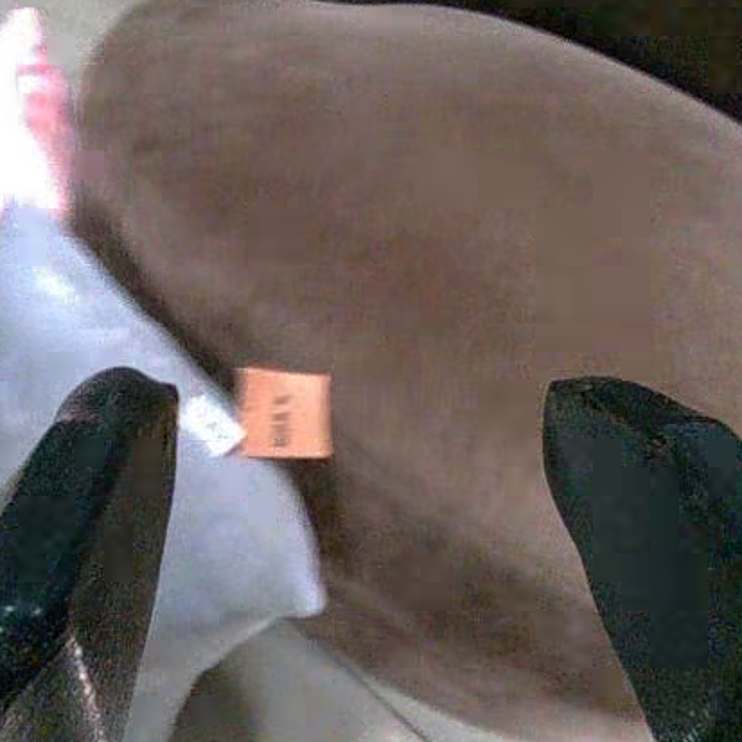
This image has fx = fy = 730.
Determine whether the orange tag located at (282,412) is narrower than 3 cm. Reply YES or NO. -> NO
